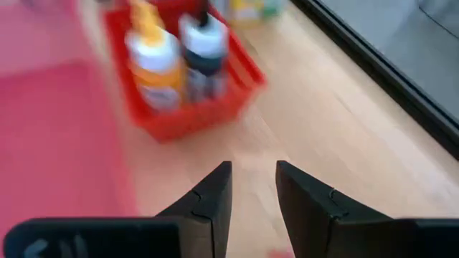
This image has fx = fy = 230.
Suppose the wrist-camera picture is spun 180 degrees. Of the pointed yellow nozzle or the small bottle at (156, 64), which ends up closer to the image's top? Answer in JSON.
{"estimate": "the small bottle"}
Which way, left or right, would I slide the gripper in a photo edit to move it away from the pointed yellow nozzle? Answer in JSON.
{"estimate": "right"}
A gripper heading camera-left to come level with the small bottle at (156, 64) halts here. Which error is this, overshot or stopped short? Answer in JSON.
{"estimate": "stopped short"}
